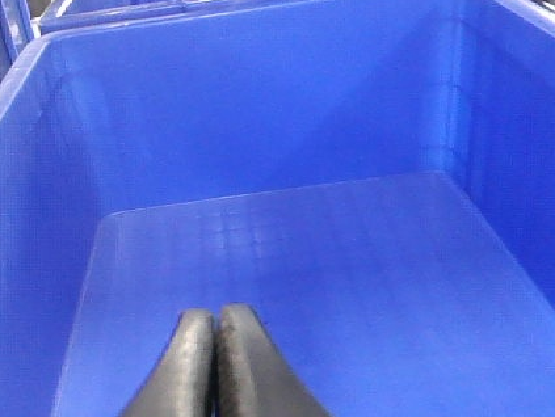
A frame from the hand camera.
**the camera and pixel (17, 118) more than 60cm apart? Reply YES or NO.**
NO

**In terms of depth, which comes first from the camera: pixel (493, 211) or pixel (19, 125)?**
pixel (19, 125)

**How far back from the lens is pixel (179, 287)? Give it in centimetres. Digits only.**
45.1

**What's the z-distance of pixel (147, 16) from the camera? Give it in centimetres. Digits only.**
48.1

